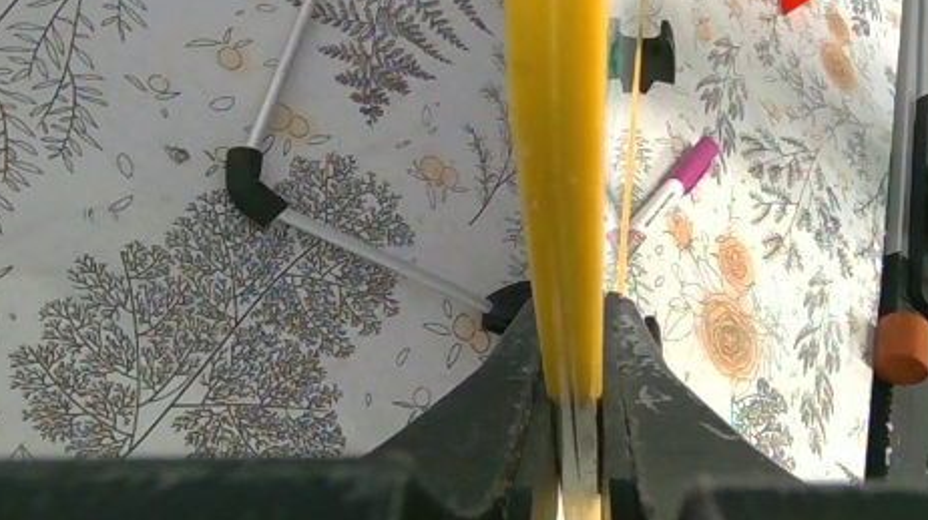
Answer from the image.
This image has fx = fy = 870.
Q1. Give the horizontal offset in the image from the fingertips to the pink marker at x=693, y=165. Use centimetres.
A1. Roughly 5.3 cm to the right.

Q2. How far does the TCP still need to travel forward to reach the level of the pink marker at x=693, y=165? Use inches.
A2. Approximately 8.1 in.

